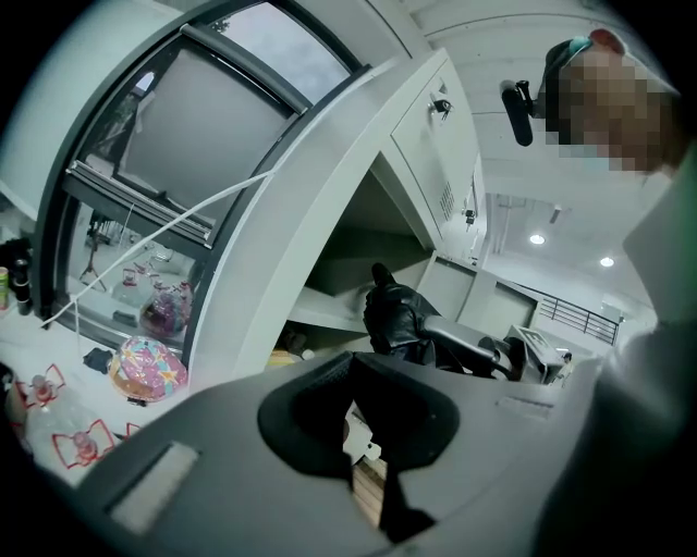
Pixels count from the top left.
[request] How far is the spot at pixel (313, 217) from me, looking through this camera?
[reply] Looks like 12.8 cm.
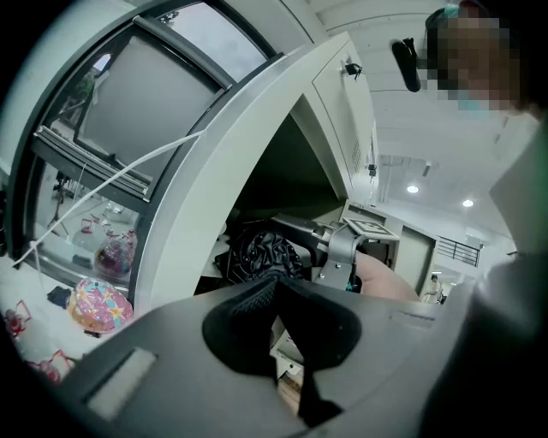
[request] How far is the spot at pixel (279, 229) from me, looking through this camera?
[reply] Looks like 17.6 cm.
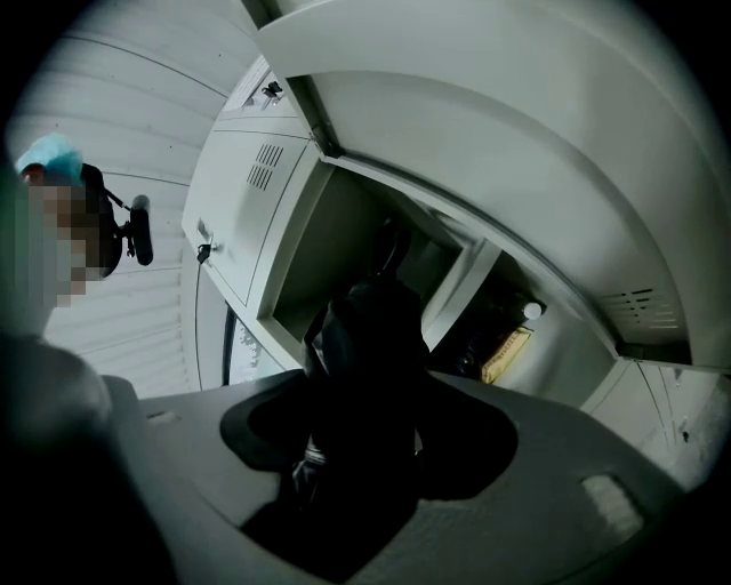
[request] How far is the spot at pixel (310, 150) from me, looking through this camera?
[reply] Looks like 16.3 cm.
